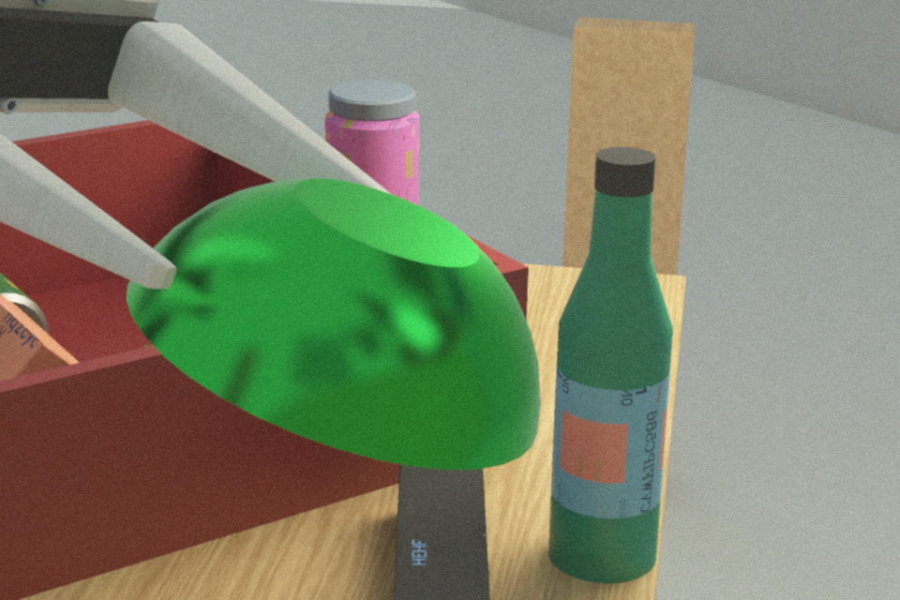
Q1. Taking 45 cm as the threshold, is the spot at (x=554, y=452) beyond it from the camera?
1. Yes
2. No
A1. 1

Q2. So how far away from us is the bowl seen at (x=349, y=324) in this picture?
1. 14.5 cm
2. 29.0 cm
A2. 2

Q3. quick q: the bottle seen at (x=612, y=387) farther from cam than the spot at (x=382, y=70)?
1. Yes
2. No
A3. 2

Q4. Measure the bowl seen at (x=349, y=324) to the spot at (x=382, y=70), straight line.
1. 251.8 cm
2. 78.6 cm
3. 140.7 cm
4. 450.5 cm
A4. 4

Q5. What's the 3D distance the spot at (x=554, y=452) to the bottle seen at (x=612, y=387)?
1. 6.1 cm
2. 2.9 cm
A5. 1

Q6. Which one's further back, the spot at (x=680, y=399) or the spot at (x=415, y=548)?
1. the spot at (x=415, y=548)
2. the spot at (x=680, y=399)
A6. 2

